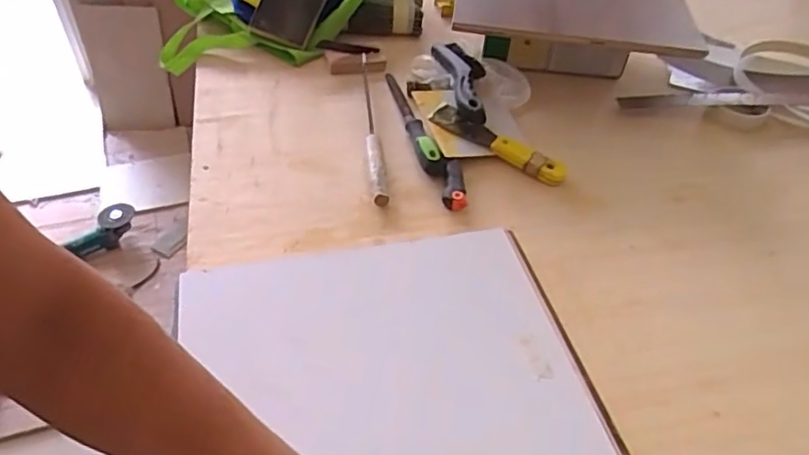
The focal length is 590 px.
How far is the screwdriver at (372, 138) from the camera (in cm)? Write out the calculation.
Opposite edges: (361, 56), (383, 206)
Physical size parallel to the image plane ≈ 20.7 cm
Size in the image = √((383 - 361)² + (206 - 56)²) = 152 px
Distance from the camera = focal length · physical size / size in the image = 590 · 20.7 / 152 = 80.3 cm
